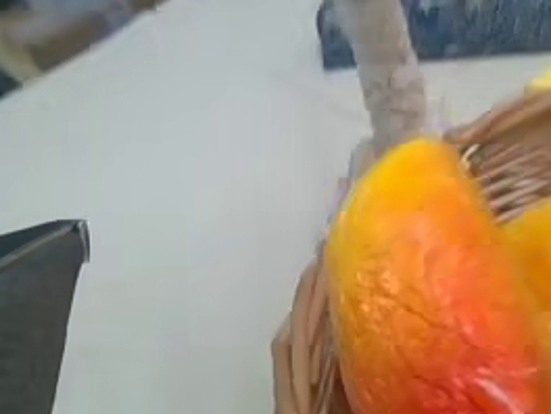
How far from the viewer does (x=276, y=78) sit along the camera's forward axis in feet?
1.733

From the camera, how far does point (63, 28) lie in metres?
0.985

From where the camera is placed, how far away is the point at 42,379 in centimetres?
8.9

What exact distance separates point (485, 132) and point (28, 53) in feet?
2.658

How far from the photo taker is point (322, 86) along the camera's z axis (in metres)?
0.502

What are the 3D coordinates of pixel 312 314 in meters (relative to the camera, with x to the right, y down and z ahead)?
(0.009, 0.027, 0.207)

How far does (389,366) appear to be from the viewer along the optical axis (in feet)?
0.535

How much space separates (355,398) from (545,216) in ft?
0.321

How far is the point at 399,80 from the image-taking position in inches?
9.22

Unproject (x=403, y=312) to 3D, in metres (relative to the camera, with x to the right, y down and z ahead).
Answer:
(0.025, 0.021, 0.164)

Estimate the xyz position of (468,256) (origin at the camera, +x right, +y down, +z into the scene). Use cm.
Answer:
(3.9, 1.0, 16.8)

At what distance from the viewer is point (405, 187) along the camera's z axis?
0.590 ft

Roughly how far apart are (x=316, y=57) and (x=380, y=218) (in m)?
0.371

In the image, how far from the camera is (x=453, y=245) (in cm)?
16.9

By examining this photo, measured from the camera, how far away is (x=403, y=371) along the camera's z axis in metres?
0.161

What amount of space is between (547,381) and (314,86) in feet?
1.199
